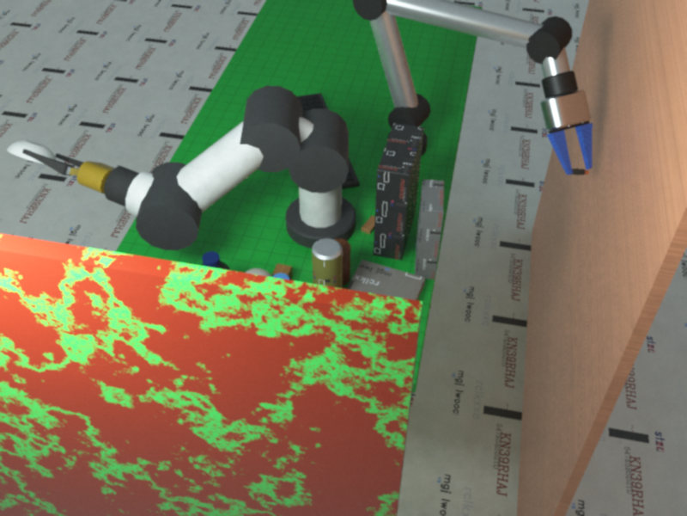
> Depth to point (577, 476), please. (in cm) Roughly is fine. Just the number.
138
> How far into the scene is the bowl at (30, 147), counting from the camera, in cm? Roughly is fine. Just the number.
141
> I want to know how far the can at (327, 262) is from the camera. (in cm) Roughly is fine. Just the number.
133
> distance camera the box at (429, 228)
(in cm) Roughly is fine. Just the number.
138
